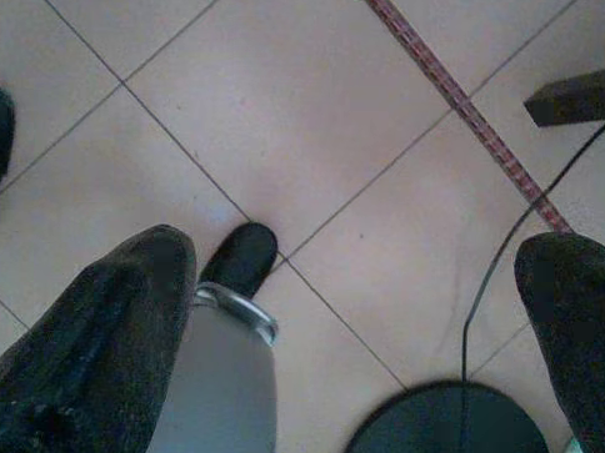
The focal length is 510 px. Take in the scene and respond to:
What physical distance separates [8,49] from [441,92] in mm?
523

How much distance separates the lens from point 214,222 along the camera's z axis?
64.0 centimetres

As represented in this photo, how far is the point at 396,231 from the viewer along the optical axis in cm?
65.8

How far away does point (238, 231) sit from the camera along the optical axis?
2.065ft

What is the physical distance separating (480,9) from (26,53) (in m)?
0.553

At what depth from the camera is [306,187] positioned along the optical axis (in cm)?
64.3

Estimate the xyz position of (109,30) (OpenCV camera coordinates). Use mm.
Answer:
(-228, -232, 596)

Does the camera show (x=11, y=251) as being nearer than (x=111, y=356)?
No

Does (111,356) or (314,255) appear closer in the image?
(111,356)

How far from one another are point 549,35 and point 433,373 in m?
0.470

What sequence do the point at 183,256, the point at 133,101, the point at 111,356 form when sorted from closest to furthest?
the point at 111,356 → the point at 183,256 → the point at 133,101

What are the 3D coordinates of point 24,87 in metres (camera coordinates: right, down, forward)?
(-0.328, -0.164, 0.599)

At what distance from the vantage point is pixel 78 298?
0.070 m

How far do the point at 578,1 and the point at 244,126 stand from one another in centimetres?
45.8

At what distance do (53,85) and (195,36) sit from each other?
0.178 m

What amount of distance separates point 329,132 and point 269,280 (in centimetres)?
20.3

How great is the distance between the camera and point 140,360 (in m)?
0.076

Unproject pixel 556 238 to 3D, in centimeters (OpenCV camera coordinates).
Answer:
(4.7, 0.2, 9.3)

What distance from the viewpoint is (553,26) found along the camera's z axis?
2.092ft

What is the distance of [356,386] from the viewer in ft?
2.233

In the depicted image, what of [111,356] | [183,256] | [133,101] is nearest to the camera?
[111,356]

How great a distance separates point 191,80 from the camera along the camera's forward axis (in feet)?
2.006

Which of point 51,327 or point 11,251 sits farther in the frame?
point 11,251
